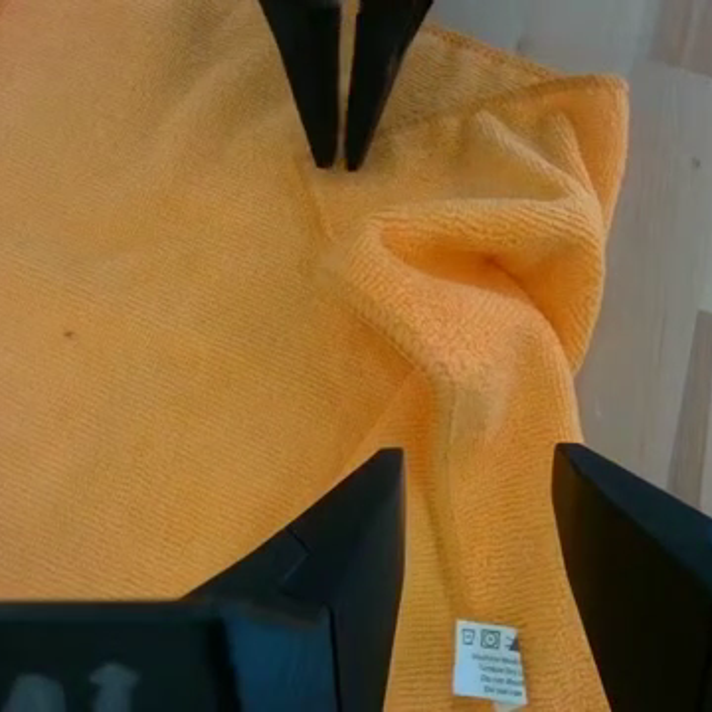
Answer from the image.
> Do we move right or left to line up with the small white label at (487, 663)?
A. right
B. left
A. right
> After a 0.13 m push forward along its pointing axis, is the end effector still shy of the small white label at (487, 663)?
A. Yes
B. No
B. No
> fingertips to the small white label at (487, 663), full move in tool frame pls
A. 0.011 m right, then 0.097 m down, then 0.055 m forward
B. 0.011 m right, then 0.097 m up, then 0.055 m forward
A. 0.011 m right, then 0.097 m down, then 0.055 m forward
